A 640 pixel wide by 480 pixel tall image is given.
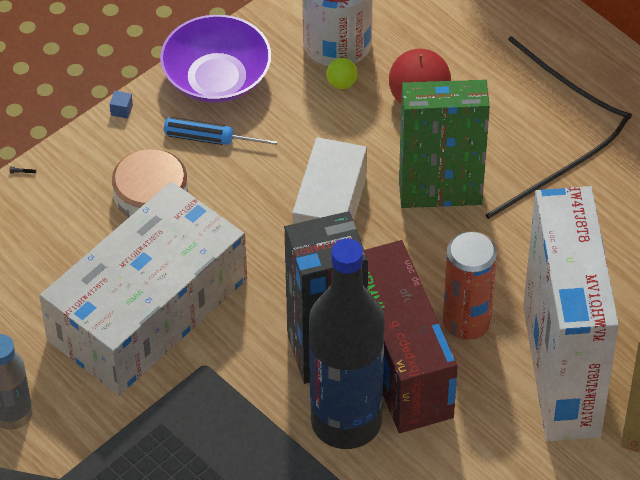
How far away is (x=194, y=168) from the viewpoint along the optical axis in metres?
2.830

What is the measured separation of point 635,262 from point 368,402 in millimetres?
390

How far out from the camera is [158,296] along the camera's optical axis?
8.583ft

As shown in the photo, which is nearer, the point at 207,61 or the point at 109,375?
the point at 109,375

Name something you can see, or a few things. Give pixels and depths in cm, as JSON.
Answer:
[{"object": "box", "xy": [331, 180], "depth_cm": 274.6}]

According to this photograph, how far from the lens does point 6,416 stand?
2599mm

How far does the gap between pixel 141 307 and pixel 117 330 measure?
0.038 meters

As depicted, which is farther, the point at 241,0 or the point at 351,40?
the point at 241,0

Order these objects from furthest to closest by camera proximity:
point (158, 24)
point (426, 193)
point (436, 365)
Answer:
point (158, 24) → point (426, 193) → point (436, 365)

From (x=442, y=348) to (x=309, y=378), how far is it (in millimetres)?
169

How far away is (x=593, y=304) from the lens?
2457 mm

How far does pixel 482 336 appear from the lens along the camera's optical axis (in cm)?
268.8

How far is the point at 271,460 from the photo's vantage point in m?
2.581

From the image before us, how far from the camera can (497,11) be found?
116.99 inches

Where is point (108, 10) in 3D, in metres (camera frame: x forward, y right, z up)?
(3.786, -0.325, 0.352)

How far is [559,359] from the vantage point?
248.2cm

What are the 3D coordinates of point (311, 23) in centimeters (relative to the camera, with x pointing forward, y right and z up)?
(287.0, -1.0, 25.2)

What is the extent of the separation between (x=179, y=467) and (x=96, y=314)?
0.184m
